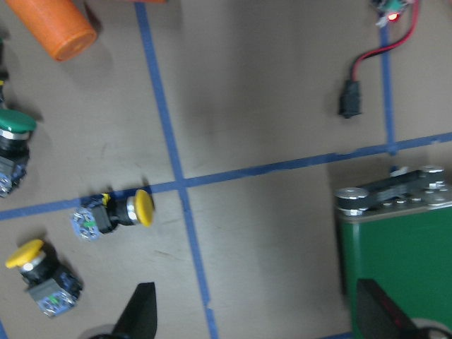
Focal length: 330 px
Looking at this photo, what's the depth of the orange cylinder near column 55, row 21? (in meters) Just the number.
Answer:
0.263
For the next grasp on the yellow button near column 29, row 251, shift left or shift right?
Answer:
left
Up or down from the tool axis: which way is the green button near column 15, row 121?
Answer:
up
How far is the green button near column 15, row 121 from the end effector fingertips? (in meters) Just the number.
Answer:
0.262
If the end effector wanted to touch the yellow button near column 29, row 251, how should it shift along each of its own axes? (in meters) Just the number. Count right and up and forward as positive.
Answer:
(-0.214, -0.043, 0.164)
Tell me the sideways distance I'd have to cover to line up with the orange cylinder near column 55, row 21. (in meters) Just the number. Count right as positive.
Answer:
-0.152
